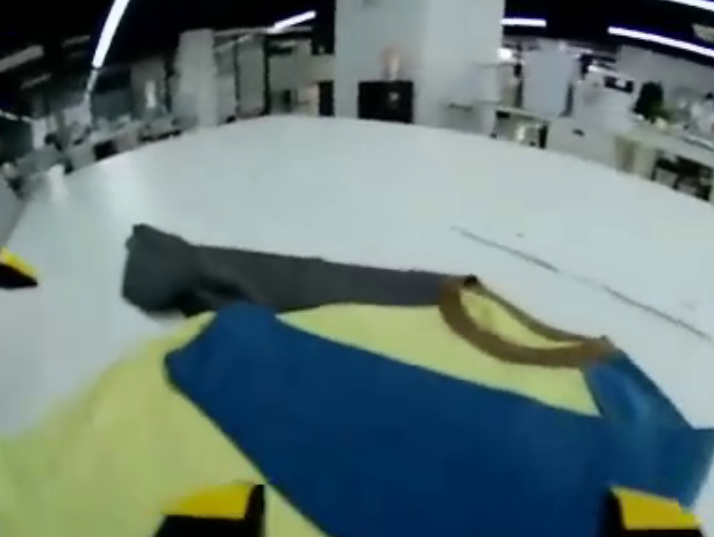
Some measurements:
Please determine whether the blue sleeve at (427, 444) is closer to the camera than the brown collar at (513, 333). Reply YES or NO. YES
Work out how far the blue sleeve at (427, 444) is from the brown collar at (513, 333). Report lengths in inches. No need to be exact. approx 4 inches
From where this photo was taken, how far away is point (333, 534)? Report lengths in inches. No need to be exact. That's 6 inches.
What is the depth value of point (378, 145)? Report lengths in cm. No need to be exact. 90 centimetres, roughly.
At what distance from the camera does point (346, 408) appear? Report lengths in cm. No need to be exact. Somewhere near 20 centimetres.
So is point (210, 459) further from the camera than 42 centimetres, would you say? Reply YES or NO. NO
